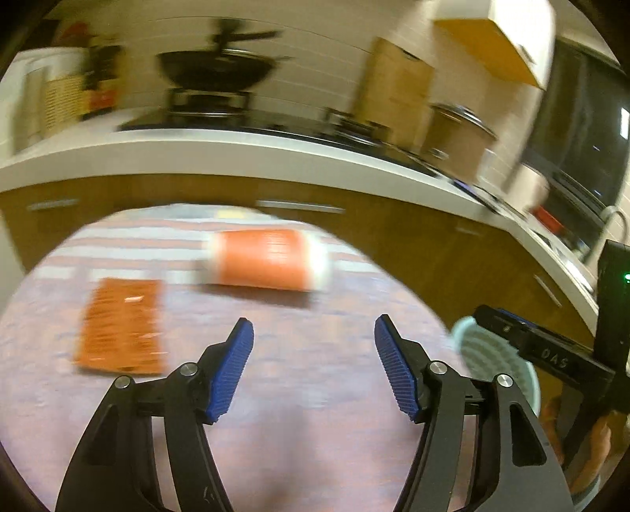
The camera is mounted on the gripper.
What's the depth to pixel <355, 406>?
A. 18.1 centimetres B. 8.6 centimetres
A.
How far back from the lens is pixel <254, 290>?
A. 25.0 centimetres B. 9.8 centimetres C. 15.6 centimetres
A.
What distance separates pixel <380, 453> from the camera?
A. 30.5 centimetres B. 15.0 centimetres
B.
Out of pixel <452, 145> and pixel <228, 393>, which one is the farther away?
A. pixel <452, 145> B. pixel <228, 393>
A.
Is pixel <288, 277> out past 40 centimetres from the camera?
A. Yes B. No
B.
